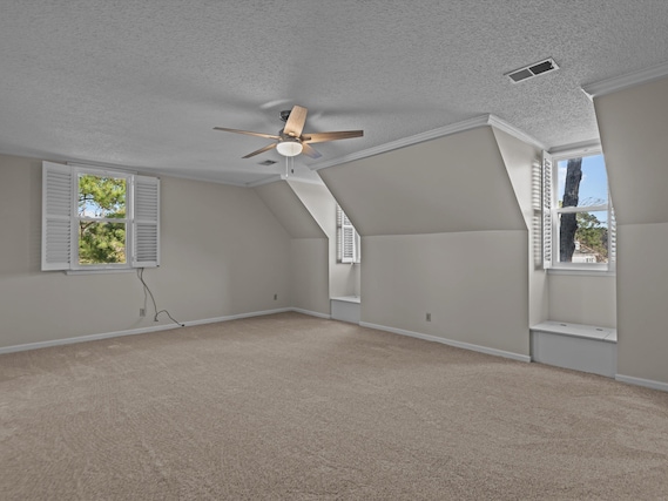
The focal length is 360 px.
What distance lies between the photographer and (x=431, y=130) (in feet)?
12.5

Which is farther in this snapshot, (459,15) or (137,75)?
(137,75)

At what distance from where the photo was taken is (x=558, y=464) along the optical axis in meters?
2.19

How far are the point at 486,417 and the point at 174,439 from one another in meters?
2.24

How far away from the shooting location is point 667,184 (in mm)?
3142

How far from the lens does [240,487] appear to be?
192 centimetres

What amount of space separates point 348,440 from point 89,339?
427cm

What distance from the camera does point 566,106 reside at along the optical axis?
3.20 m

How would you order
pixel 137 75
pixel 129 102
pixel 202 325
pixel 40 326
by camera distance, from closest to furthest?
1. pixel 137 75
2. pixel 129 102
3. pixel 40 326
4. pixel 202 325

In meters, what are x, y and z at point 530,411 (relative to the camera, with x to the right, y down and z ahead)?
(1.51, 1.25, 2.89)

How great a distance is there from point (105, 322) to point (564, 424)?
5475 millimetres

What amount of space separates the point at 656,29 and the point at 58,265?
612 centimetres

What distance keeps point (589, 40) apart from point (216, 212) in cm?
546

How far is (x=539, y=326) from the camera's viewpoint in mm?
4179

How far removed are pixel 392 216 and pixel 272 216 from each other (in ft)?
9.23

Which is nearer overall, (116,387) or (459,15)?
(459,15)

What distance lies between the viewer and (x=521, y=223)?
4.18 m

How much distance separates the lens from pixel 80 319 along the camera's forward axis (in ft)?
15.9

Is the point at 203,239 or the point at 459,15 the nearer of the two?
the point at 459,15

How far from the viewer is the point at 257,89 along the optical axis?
9.00 feet

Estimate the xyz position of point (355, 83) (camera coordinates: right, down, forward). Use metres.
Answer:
(0.15, -1.24, 2.70)

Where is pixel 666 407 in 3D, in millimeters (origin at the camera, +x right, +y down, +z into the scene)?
(2586, 1228, 2961)

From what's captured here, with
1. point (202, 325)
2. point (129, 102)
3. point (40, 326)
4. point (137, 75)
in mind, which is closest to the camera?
point (137, 75)
